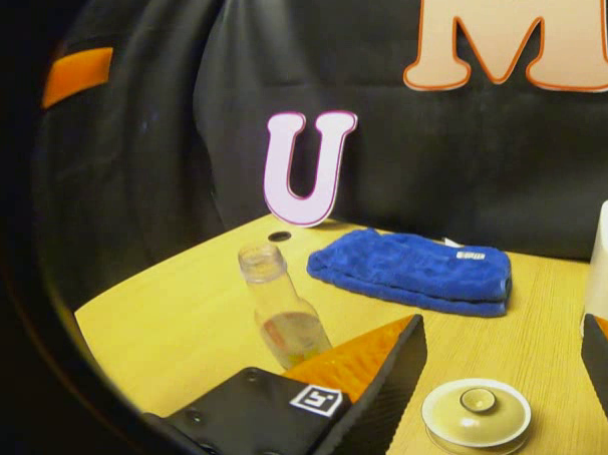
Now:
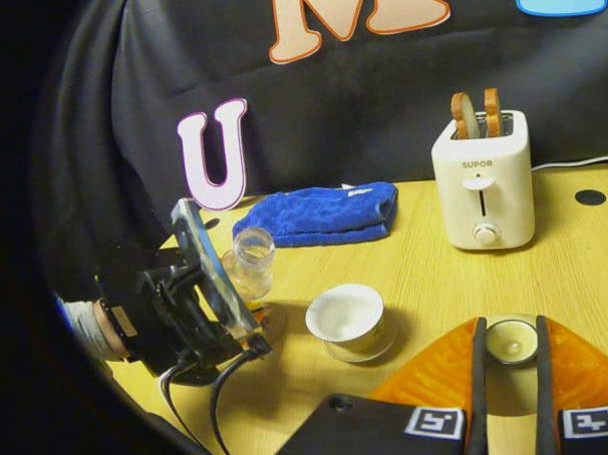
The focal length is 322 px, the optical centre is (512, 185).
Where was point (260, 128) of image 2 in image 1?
[364, 151]
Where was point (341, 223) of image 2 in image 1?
[453, 292]
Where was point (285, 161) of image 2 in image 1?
[383, 195]
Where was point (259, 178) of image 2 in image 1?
[348, 204]
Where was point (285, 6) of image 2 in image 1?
[434, 23]
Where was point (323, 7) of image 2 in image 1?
[480, 36]
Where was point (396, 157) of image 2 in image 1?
[517, 226]
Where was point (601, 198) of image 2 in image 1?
out of view
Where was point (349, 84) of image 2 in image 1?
[489, 133]
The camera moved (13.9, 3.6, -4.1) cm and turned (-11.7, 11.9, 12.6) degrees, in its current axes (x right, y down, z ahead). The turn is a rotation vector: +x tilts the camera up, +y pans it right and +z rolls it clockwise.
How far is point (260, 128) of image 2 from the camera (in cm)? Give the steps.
Same point in image 1: (364, 151)
Lens distortion: too large to triangulate
Estimated depth ≈ 58.4 cm
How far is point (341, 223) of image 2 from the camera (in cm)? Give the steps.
Same point in image 1: (453, 292)
Lens distortion: too large to triangulate
Estimated depth ≈ 48.6 cm
